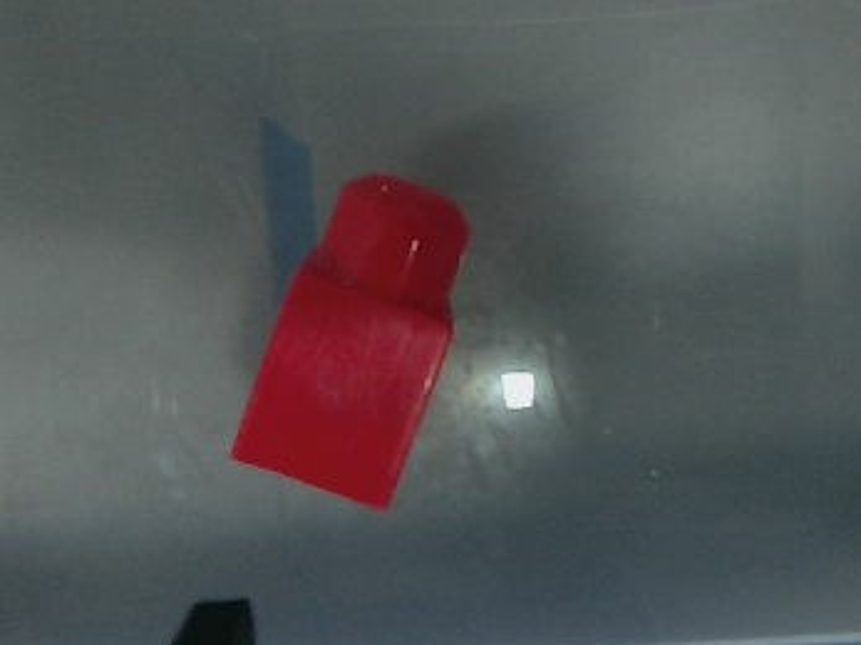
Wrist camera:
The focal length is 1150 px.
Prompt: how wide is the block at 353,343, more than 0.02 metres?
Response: Yes

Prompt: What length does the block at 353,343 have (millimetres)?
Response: It's 60 millimetres long.

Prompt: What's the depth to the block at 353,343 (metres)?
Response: Estimated at 0.208 metres.

